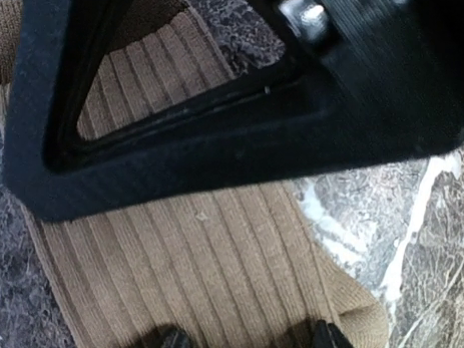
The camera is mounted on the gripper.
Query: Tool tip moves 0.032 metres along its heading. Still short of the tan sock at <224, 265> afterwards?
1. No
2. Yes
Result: 1. No
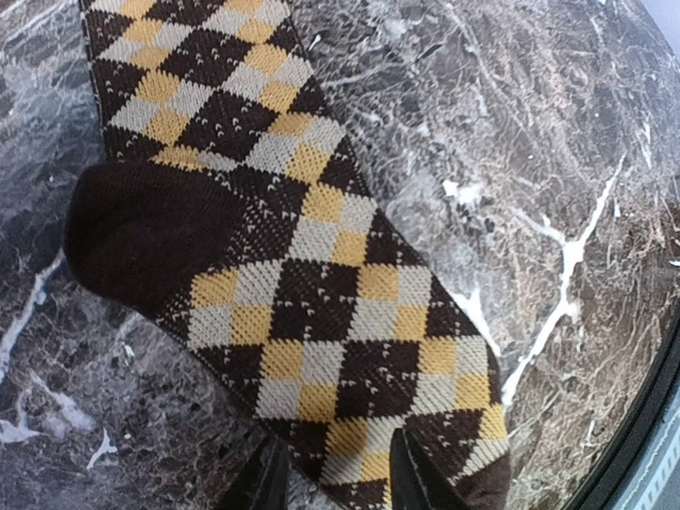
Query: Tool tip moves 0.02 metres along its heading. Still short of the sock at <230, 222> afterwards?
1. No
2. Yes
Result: 2. Yes
